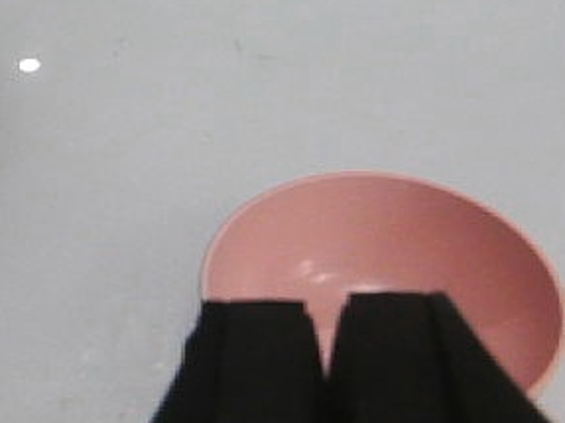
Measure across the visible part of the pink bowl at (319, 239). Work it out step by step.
Actual size ≈ 13.2 cm
Edge pixels: (210, 245), (561, 299)
Apparent size = √((561 − 210)² + (299 − 245)²) = 355 px
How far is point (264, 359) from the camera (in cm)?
9.1
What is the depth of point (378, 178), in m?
0.408
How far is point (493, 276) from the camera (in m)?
0.382
